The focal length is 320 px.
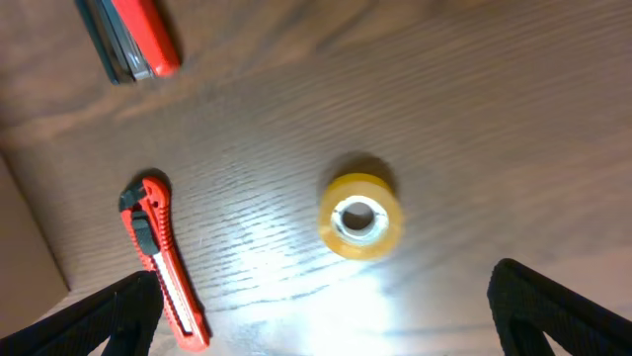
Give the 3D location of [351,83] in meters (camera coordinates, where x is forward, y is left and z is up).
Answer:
(0.200, -0.024, 0.058)

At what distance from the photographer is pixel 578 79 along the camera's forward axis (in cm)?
18.9

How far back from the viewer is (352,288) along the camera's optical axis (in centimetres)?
24.2

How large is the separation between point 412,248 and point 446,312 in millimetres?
62

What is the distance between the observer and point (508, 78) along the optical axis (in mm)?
192

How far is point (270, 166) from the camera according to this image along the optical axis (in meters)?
0.220

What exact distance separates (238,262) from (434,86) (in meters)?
0.185

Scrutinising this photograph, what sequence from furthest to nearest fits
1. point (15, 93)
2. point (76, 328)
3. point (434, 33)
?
1. point (15, 93)
2. point (434, 33)
3. point (76, 328)

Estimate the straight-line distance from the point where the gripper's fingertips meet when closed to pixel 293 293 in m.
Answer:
0.162

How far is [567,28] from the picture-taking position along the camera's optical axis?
18.2cm

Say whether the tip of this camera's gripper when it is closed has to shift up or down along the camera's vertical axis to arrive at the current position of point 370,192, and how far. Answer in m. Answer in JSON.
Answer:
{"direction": "up", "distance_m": 0.025}

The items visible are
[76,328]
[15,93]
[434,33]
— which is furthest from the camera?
[15,93]

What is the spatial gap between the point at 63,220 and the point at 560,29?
0.361 metres

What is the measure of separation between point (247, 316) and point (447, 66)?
233 mm

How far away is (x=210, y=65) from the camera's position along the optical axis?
204mm

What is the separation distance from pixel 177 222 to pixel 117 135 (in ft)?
0.241

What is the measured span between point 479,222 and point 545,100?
86 millimetres

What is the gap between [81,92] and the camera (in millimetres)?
216

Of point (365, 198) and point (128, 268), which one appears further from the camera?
point (128, 268)

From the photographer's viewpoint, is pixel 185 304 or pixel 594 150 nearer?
pixel 594 150

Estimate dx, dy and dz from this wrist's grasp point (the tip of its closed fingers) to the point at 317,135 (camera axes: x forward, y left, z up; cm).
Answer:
(11.6, -0.3, 6.2)

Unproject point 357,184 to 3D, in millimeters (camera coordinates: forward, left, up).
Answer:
(200, -28, -5)

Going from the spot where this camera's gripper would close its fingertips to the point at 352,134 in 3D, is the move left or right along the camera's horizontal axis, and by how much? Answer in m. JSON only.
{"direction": "right", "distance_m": 0.026}

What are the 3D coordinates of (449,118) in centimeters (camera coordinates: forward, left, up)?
(20.1, -8.6, 3.7)

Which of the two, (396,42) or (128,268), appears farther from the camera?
(128,268)

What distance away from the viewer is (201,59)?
203 millimetres

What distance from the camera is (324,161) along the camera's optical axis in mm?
216
